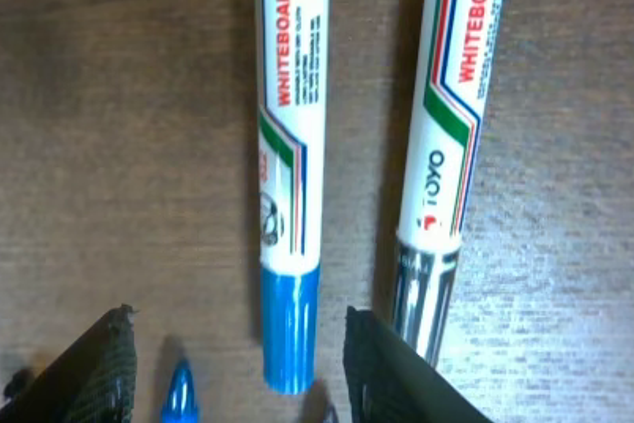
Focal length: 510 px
Q1. What's the camera depth reading for the dark blue cap @ [287, 291]? Round it.
A1. ~5 inches

